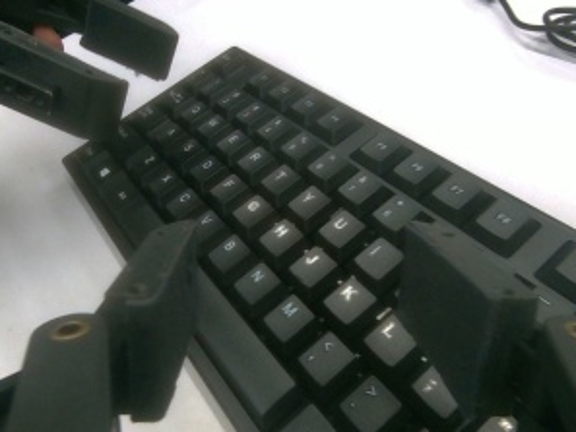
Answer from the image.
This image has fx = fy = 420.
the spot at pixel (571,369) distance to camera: 0.06 meters.
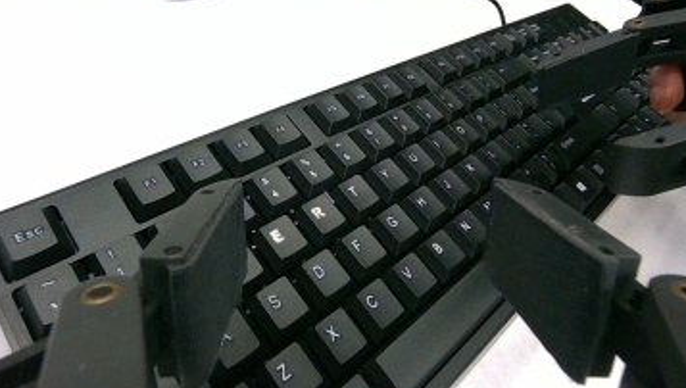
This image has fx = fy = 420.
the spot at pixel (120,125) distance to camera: 0.18 meters.
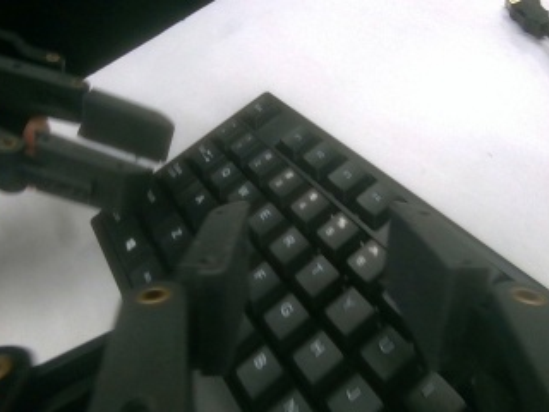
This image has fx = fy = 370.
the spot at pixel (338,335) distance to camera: 0.13 meters.
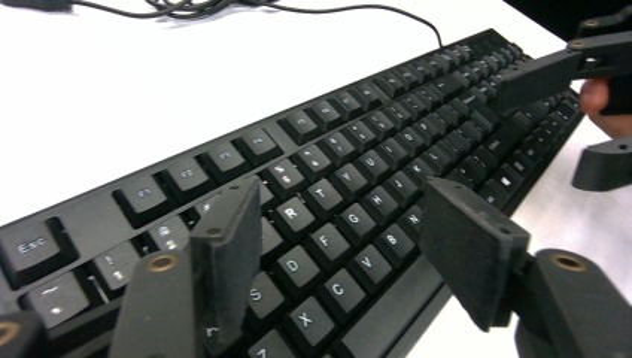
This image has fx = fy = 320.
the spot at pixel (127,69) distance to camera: 0.19 meters.
